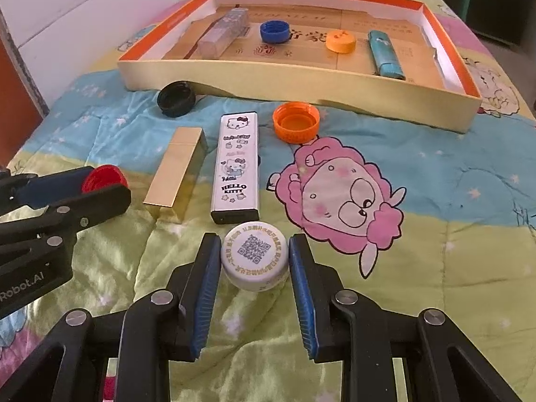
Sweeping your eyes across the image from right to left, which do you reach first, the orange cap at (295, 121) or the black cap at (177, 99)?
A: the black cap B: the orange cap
B: the orange cap
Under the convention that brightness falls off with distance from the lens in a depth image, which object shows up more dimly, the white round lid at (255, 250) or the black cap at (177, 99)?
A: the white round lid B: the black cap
B: the black cap
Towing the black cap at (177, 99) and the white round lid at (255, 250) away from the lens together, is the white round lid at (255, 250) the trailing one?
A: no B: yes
B: yes
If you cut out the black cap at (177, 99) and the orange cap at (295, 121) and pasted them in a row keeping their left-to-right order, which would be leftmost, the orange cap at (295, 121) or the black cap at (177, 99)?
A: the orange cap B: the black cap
B: the black cap
